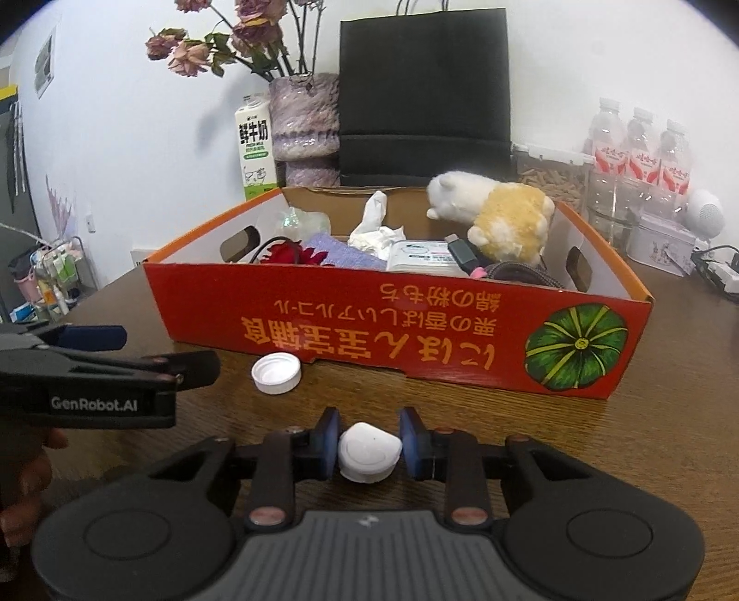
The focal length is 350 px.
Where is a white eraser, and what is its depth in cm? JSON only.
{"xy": [369, 454], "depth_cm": 11.7}
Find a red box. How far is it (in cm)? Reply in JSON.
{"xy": [396, 333], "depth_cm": 18.5}
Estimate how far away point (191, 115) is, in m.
0.657
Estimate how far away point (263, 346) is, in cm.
22.0
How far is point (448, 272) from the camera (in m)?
0.216
